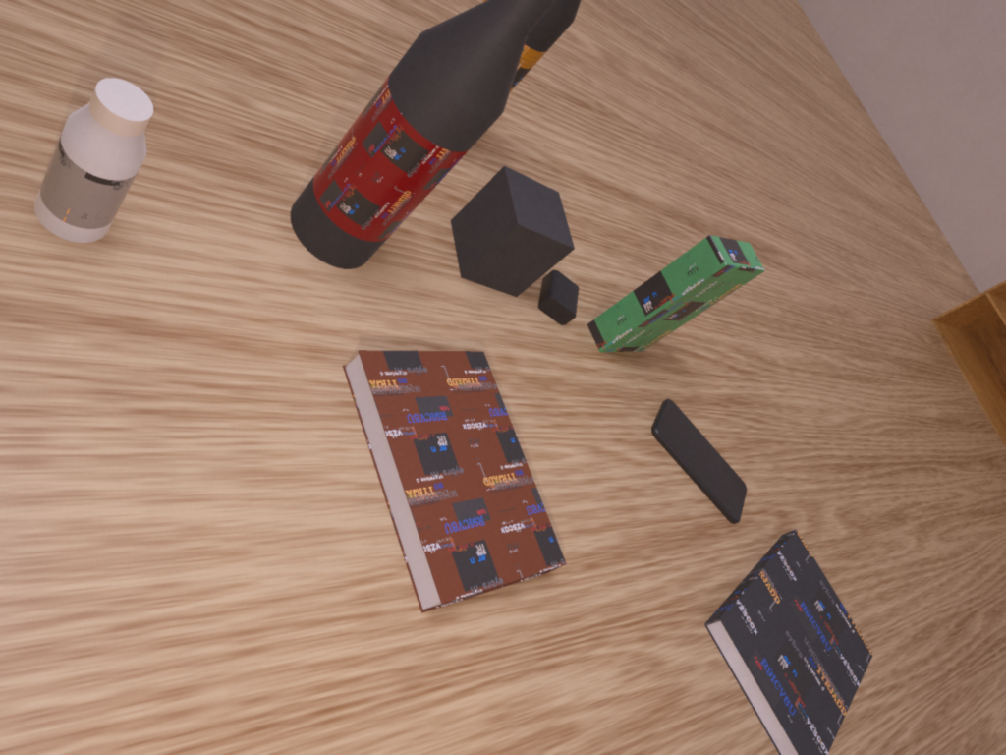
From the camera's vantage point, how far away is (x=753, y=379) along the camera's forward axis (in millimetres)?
1039

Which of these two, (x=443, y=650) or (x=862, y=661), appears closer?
(x=443, y=650)

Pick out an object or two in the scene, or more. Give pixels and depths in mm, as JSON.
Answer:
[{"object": "bottle", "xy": [94, 162], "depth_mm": 424}]

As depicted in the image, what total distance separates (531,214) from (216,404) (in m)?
0.337

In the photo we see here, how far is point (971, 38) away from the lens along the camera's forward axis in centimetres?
269.5

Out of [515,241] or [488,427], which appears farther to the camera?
[515,241]

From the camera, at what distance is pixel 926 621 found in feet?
3.372

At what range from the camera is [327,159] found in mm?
575

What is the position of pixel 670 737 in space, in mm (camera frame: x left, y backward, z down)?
(-136, -604, 292)

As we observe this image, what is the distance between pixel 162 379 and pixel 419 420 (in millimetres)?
180

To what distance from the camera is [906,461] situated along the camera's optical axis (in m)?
1.286

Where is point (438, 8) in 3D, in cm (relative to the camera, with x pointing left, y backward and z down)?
(8.3, -96.3, -47.6)

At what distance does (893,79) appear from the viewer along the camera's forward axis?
2.881 metres

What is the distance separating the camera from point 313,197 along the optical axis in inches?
22.90

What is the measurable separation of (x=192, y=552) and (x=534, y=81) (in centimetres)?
83.7

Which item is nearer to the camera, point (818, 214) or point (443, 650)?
point (443, 650)

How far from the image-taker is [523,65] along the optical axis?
725mm

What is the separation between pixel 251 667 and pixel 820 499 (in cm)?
80.8
